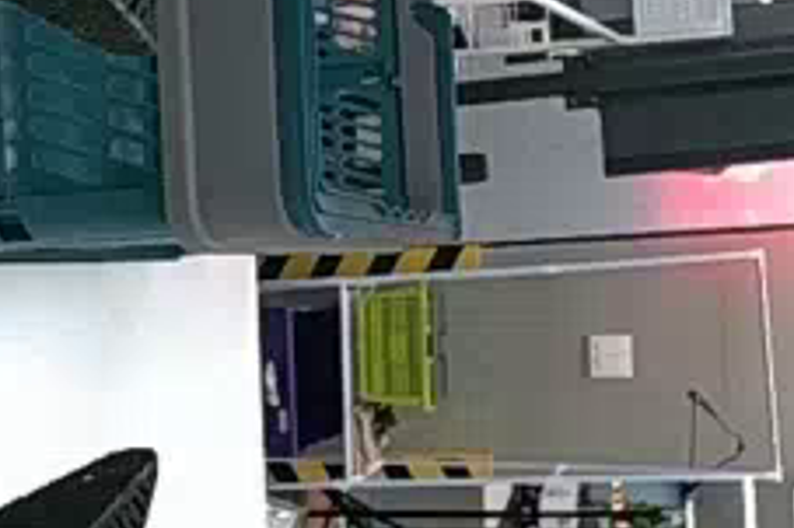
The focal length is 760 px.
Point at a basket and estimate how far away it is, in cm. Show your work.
Location: (397, 375)
Endpoints: (395, 288), (395, 403)
Apparent size = 403 - 288 = 115 px
Actual size ≈ 31.0 cm
Distance = focal length · actual size / apparent size = 760 · 31.0 / 115 = 204.9 cm
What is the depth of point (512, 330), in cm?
232.3
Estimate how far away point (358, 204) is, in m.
0.338
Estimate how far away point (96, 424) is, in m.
0.551
